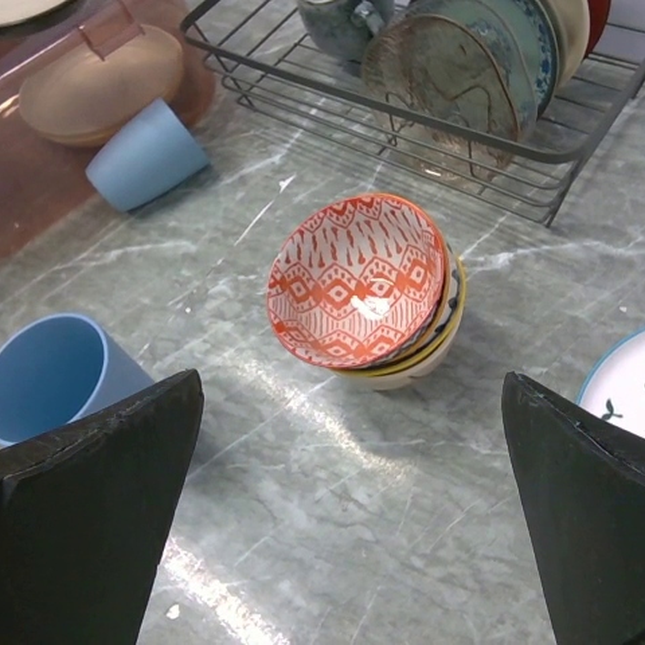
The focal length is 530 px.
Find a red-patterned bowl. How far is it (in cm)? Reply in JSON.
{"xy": [355, 281], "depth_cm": 37.6}
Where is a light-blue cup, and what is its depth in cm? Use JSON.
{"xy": [59, 370], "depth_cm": 36.4}
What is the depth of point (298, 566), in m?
0.360
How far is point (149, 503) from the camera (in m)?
0.115
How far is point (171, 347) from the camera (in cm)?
46.7
